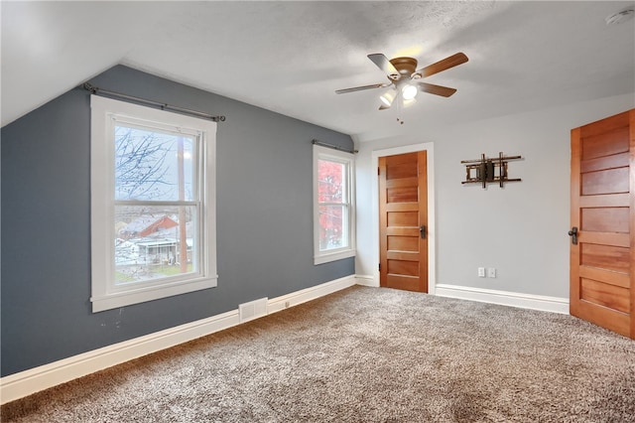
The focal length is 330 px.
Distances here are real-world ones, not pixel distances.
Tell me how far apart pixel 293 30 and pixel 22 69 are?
1.46 meters

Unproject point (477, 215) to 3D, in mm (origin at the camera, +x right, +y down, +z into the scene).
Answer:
(2077, 58, 4305)

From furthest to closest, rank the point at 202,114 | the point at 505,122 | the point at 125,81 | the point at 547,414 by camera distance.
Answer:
the point at 505,122, the point at 202,114, the point at 125,81, the point at 547,414

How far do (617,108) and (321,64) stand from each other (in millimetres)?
3126

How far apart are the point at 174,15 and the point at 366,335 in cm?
293

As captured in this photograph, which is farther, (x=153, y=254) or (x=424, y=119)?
(x=424, y=119)

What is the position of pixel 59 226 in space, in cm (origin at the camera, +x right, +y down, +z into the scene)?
(-182, 11, 234)

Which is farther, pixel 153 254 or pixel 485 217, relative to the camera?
pixel 485 217

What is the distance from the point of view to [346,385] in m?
2.24

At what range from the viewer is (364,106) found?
3854mm

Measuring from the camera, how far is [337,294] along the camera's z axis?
4719mm

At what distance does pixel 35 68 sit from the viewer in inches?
60.7

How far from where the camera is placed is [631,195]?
2.95 metres

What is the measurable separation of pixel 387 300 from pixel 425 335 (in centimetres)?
124

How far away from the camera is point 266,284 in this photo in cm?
383

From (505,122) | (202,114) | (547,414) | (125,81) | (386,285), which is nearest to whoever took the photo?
(547,414)

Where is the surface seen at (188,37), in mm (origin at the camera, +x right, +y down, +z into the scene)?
(-879, -1182, 2254)

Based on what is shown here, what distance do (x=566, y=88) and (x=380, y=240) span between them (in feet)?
9.50

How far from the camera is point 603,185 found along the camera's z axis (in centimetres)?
325

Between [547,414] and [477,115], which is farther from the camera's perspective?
[477,115]

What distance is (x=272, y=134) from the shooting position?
395 cm

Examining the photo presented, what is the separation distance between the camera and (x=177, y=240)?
123 inches

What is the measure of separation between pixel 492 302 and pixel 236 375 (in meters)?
3.29
